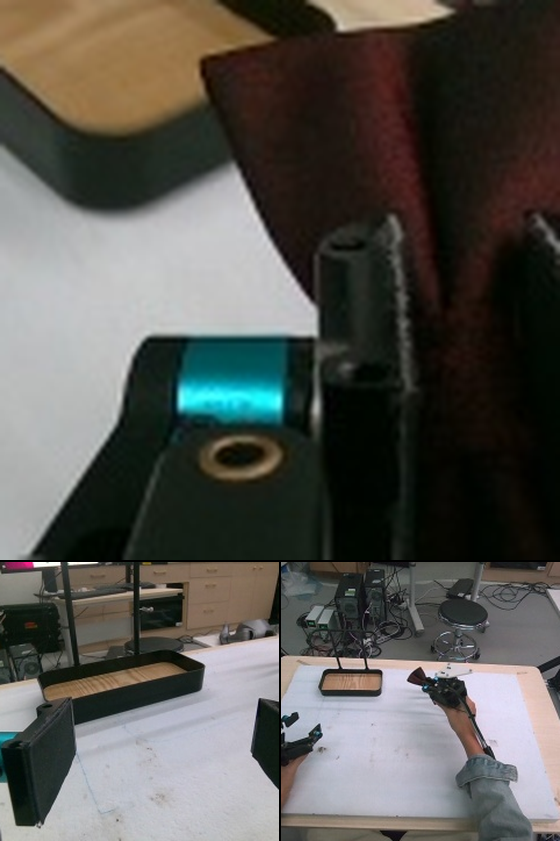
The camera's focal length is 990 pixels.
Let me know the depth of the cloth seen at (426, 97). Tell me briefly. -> It's about 0.125 metres away.
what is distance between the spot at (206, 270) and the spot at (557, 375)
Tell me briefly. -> Roughly 0.185 metres in a straight line.
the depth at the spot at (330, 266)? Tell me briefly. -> Approximately 0.094 metres.
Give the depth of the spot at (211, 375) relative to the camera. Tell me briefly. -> Roughly 0.087 metres from the viewpoint.
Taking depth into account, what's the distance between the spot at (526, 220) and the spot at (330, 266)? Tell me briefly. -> 0.033 metres or so.
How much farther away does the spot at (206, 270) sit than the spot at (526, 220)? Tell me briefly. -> by 0.156 metres
